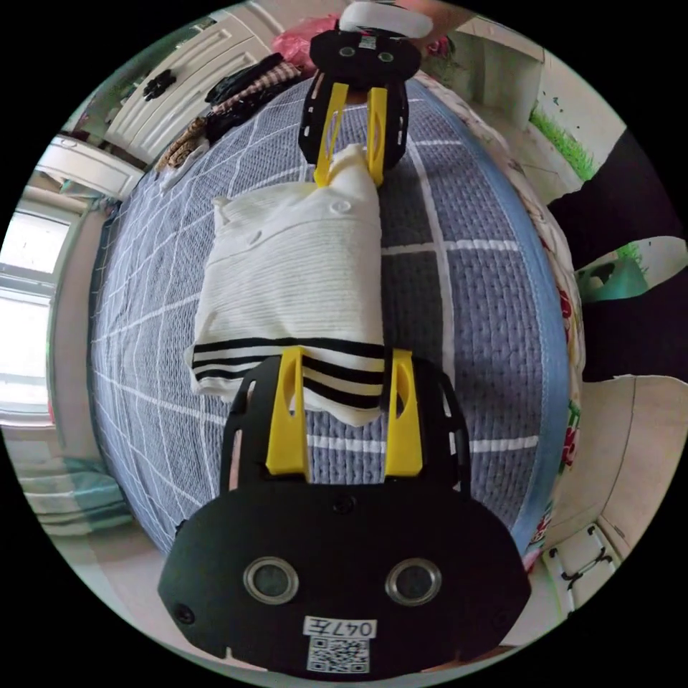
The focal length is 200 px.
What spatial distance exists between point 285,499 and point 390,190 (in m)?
0.251

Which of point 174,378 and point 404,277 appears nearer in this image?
point 404,277

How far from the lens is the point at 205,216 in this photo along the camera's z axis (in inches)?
10.35

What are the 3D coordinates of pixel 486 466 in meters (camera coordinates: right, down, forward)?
(0.116, 0.097, 0.126)

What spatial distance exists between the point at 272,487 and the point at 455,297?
0.553 ft

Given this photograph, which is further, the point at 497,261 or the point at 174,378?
the point at 174,378

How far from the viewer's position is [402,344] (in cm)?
15.5

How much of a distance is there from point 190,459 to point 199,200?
486mm

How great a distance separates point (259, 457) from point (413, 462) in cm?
5.6

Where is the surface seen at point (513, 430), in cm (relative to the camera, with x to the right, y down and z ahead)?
(13.5, 6.6, 12.2)

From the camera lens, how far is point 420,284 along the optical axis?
0.508 feet

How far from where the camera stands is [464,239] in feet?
0.482

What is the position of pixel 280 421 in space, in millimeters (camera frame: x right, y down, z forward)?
(-27, 29, 75)

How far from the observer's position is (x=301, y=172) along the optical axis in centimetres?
20.9

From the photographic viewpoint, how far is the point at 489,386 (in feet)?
0.435

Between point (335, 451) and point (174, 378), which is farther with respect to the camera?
point (174, 378)

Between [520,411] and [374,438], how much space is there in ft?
0.411

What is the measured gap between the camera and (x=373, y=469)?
0.155 meters

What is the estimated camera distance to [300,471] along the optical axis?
2.41 inches

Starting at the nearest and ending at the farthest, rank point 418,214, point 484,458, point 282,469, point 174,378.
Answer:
1. point 282,469
2. point 484,458
3. point 418,214
4. point 174,378

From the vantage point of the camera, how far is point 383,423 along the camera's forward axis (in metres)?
0.154

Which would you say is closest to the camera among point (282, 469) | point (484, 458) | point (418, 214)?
point (282, 469)

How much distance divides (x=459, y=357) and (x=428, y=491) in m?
0.118
